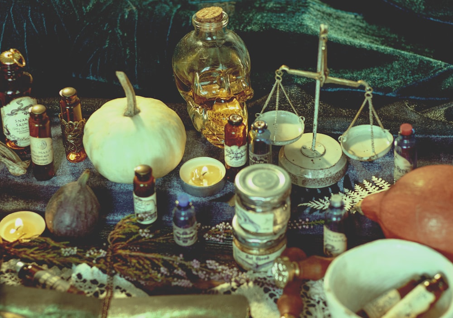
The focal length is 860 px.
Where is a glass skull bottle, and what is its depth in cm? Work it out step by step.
Location: (212, 73)
Edge pixels: (208, 8), (219, 147)
Size in the image = sqrt((219 - 208)^2 + (147 - 8)^2) = 139 px
Real size ≈ 13.6 cm
Distance from the camera = focal length * real size / size in the image = 860 * 13.6 / 139 = 84.1 cm
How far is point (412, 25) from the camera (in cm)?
95.2
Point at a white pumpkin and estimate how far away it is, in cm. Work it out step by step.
Location: (133, 136)
Edge pixels: (84, 136), (185, 135)
Size in the image = sqrt((185 - 84)^2 + (136 - 135)^2) = 101 px
Real size ≈ 9.2 cm
Distance from the camera = focal length * real size / size in the image = 860 * 9.2 / 101 = 78.3 cm
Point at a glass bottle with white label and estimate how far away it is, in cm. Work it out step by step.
Location: (40, 144)
Edge pixels: (38, 104), (43, 180)
Size in the image = sqrt((43 - 38)^2 + (180 - 104)^2) = 76 px
Real size ≈ 7.0 cm
Distance from the camera = focal length * real size / size in the image = 860 * 7.0 / 76 = 79.2 cm
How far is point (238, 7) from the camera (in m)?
0.947
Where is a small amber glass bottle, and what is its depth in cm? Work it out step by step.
Location: (72, 125)
Edge pixels: (67, 87), (76, 161)
Size in the image = sqrt((76 - 67)^2 + (161 - 87)^2) = 75 px
Real size ≈ 7.1 cm
Distance from the camera = focal length * real size / size in the image = 860 * 7.1 / 75 = 81.4 cm
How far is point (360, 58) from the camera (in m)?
0.935
